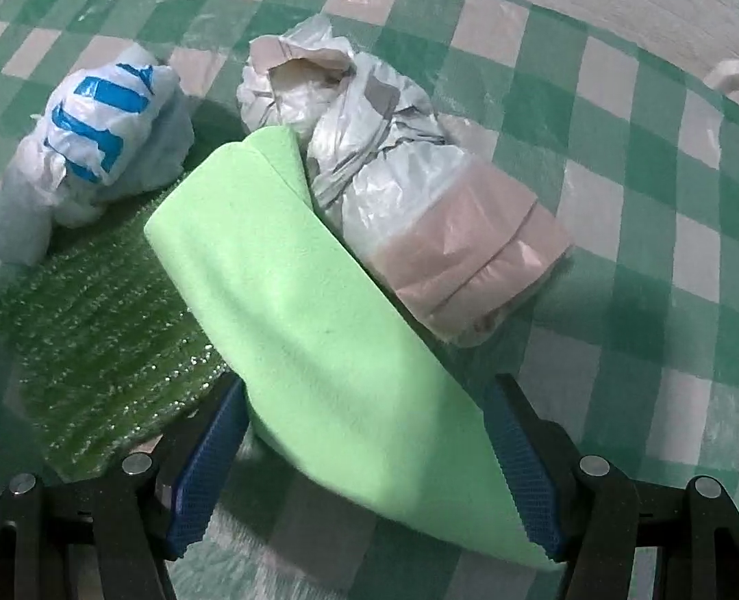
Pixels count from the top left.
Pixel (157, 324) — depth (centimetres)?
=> 11.9
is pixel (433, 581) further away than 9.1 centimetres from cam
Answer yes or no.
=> yes
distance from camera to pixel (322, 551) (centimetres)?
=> 11.6
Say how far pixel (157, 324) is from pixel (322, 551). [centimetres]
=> 8.8
